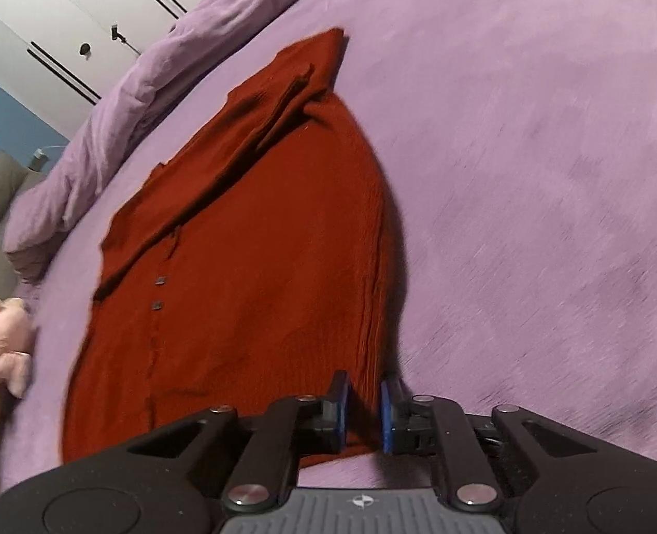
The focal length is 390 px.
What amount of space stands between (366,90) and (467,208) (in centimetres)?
18.9

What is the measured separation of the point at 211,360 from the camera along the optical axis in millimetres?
245

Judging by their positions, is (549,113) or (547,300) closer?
(547,300)

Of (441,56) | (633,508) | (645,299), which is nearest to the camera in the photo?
(633,508)

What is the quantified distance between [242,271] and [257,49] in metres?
0.58

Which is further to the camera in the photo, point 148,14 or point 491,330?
point 148,14

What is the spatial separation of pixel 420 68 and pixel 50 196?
1.23 metres

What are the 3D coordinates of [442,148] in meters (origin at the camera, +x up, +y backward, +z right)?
(0.073, -0.219, 0.067)

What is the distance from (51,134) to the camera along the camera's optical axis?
6.789 ft

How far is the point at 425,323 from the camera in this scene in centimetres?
16.7

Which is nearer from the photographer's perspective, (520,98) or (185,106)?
(520,98)

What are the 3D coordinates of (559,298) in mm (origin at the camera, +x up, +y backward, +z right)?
(-11, -132, 90)

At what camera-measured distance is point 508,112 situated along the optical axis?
0.20m

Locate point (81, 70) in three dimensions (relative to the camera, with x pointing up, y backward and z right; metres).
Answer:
(1.247, -1.836, -1.573)

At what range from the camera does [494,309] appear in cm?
14.8

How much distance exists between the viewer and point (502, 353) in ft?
0.45

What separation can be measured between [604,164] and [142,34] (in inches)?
95.15

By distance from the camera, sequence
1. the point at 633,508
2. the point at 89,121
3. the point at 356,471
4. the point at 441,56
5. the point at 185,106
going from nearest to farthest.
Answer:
the point at 633,508, the point at 356,471, the point at 441,56, the point at 185,106, the point at 89,121

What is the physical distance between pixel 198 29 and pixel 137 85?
8.84 inches

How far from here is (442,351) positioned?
0.15 metres

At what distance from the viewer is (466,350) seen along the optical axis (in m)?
0.15

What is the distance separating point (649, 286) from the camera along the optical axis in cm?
10.9

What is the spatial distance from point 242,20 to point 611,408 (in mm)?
930
